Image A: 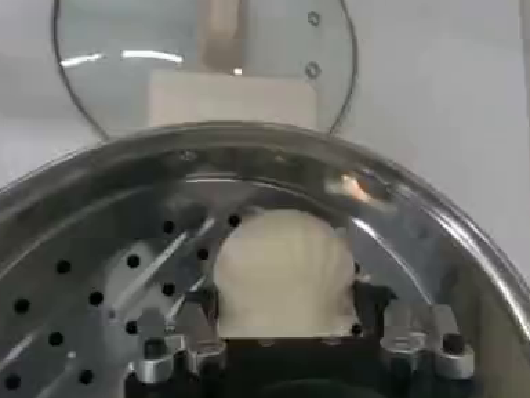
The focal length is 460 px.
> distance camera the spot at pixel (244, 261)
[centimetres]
18.8 centimetres
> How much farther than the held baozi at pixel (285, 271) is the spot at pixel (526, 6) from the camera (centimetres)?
34.0 centimetres
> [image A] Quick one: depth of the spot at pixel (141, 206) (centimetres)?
23.1 centimetres
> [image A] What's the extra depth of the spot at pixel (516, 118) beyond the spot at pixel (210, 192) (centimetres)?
25.8 centimetres
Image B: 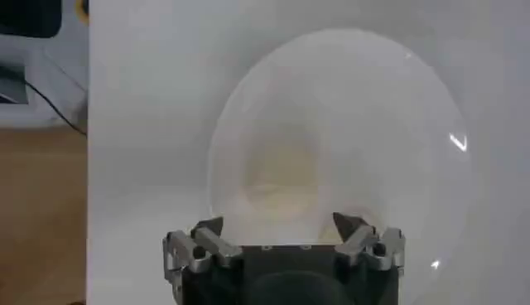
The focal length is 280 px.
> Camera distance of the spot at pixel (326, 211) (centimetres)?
31.4 centimetres
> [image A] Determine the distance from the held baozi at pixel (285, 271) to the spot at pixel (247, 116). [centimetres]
7.3 centimetres
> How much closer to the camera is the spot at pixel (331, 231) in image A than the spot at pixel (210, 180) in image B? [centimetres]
8.2 centimetres
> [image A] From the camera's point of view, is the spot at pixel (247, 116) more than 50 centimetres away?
No
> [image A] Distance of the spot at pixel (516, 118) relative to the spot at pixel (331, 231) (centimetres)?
39.4 centimetres
